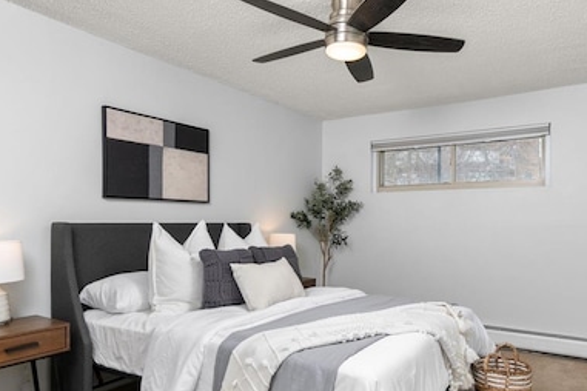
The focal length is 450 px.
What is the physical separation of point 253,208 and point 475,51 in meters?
2.46

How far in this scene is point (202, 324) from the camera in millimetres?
2407

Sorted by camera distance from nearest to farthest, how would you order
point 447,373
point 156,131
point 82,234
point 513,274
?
point 447,373, point 82,234, point 156,131, point 513,274

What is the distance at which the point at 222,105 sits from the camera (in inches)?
169

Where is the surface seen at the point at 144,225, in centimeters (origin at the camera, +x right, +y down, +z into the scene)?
(-112, 24, 345)

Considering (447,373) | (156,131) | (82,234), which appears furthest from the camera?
(156,131)

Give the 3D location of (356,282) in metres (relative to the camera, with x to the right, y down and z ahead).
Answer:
(0.77, 1.06, 5.31)

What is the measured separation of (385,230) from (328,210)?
703mm

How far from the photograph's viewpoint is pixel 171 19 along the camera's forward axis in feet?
9.84

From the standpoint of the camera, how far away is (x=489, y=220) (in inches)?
176

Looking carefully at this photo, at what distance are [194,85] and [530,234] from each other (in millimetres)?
3445

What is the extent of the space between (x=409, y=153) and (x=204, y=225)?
269cm

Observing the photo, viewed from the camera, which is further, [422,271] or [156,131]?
[422,271]

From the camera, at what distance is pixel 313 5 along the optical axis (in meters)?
2.71

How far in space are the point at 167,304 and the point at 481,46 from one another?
2.81 m

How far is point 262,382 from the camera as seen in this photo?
1863mm

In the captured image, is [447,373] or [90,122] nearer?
[447,373]

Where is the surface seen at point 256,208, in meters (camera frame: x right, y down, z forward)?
(-0.37, 0.15, 4.62)

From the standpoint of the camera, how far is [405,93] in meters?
4.44

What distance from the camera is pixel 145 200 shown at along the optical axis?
11.8ft

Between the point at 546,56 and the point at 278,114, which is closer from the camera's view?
the point at 546,56

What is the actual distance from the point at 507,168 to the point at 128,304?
3745mm

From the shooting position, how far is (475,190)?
15.0 ft
